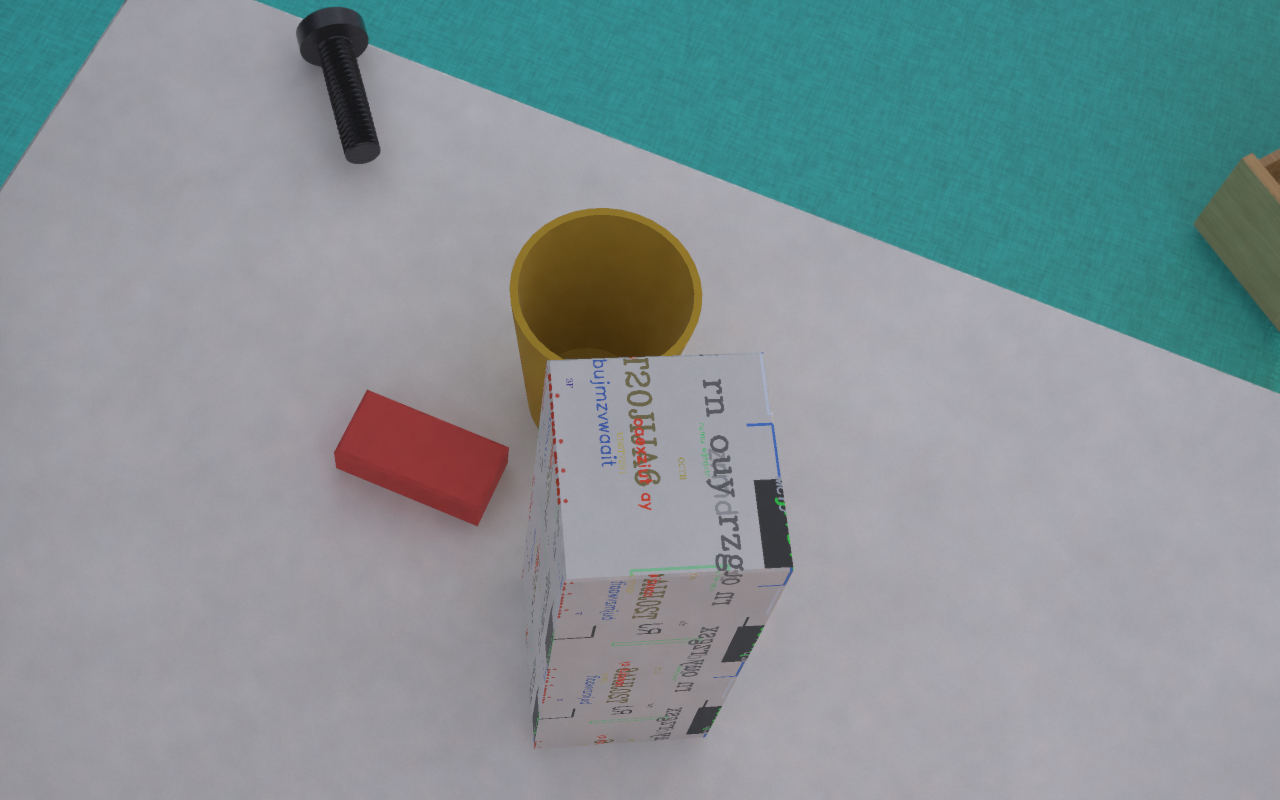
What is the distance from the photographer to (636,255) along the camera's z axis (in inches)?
26.58

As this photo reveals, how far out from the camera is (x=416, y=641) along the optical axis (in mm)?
678

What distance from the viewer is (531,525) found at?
0.623m

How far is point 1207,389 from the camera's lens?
0.760 m

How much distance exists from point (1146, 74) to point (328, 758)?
1.212 metres

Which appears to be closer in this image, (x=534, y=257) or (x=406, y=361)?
(x=534, y=257)

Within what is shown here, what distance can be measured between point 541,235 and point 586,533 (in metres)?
0.182

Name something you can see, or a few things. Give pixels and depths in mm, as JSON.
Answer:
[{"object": "block", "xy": [421, 457], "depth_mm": 690}, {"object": "bolt", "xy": [339, 65], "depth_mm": 759}]

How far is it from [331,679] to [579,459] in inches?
8.16

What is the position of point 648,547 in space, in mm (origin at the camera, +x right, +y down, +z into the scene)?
(2, 42, 500)

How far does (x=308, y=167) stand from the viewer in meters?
0.762

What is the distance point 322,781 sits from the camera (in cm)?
65.2

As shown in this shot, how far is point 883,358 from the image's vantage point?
0.751 metres

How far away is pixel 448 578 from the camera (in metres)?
0.690

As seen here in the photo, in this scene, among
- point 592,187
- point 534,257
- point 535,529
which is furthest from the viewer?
point 592,187

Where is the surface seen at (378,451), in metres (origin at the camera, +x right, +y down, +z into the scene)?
(-0.102, 0.020, 0.689)

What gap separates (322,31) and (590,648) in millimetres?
338

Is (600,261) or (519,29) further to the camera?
(519,29)
